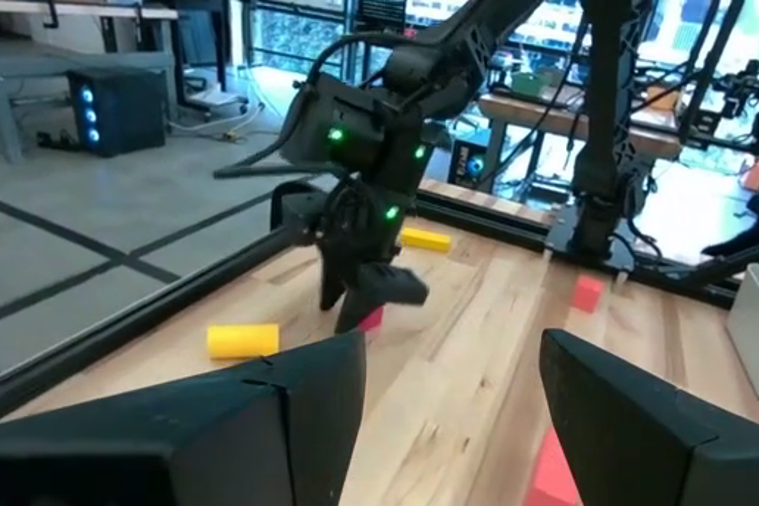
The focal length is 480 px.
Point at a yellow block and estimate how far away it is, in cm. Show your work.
Pixel: (236, 340)
Opposite edges: (206, 343), (278, 341)
Span in pixels = sqrt((278 - 206)^2 + (343 - 341)^2) = 72 px
Actual span ≈ 6.2 cm
Distance = focal length * actual span / span in pixels = 480 * 6.2 / 72 = 41.3 cm
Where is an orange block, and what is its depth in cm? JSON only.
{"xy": [549, 505], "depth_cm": 33.2}
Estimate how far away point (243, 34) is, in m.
4.628
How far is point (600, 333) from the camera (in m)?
0.562
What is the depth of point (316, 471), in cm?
7.1
